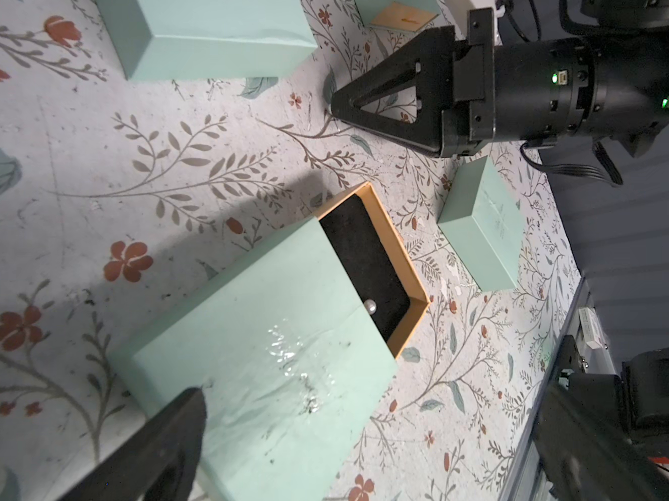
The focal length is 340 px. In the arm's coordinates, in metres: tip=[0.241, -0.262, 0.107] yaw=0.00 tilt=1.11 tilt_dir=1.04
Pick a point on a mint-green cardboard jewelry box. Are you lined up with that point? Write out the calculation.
Mint-green cardboard jewelry box: at (253, 343)
Going straight down, the gripper lands at: (269, 395)
Error right in the image ≈ -0.009 m
Error up in the image ≈ 0.017 m
Image right, in the arm's axes = (cos(yaw), sin(yaw)) = (cos(0.00), sin(0.00)) = (1.000, 0.000)
Image up, in the arm's axes = (-sin(yaw), cos(yaw)) = (0.000, 1.000)
Move = error right × image right + error up × image up = -0.009 × (1.000, 0.000) + 0.017 × (0.000, 1.000) = (-0.009, 0.017) m
New position = tip + move = (0.241, -0.262) + (-0.009, 0.017) = (0.232, -0.245) m
Length of the move = √((-0.009)² + 0.017²) = 0.019 m
Lined up (within 0.02 m)? 0.019 < 0.02, so yes
